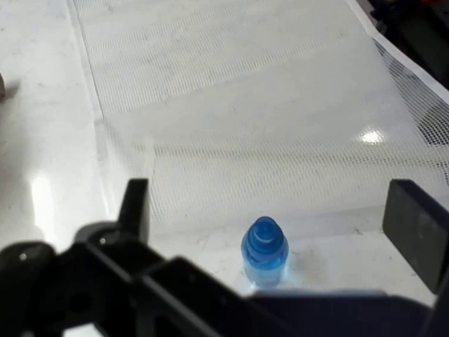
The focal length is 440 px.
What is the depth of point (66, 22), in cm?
51.3
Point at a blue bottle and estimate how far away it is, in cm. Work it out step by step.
Pixel: (264, 241)
Edges: (242, 252), (288, 252)
Size in the image = 288 - 242 = 46 px
Actual size ~ 2.9 cm
Distance = focal length * actual size / size in the image = 440 * 2.9 / 46 = 27.7 cm
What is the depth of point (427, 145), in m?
0.388
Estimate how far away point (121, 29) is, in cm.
49.6
